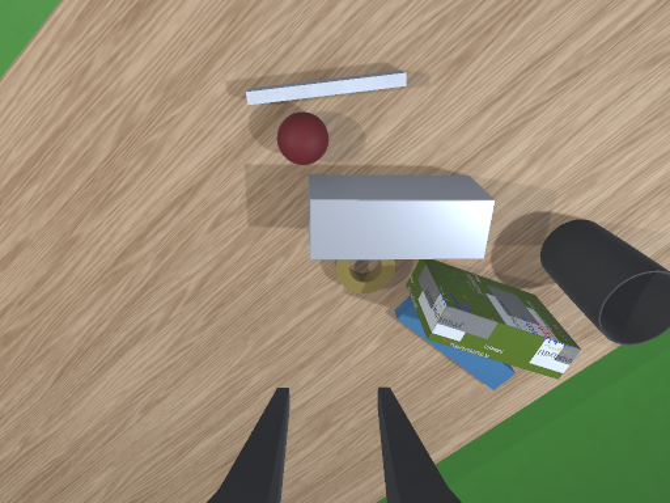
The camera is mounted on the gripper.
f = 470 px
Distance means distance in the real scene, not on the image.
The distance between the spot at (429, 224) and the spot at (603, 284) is 15 centimetres.
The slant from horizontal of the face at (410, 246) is 0°.
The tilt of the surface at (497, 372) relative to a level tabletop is 0°.
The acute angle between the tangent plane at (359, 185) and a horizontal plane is 90°.
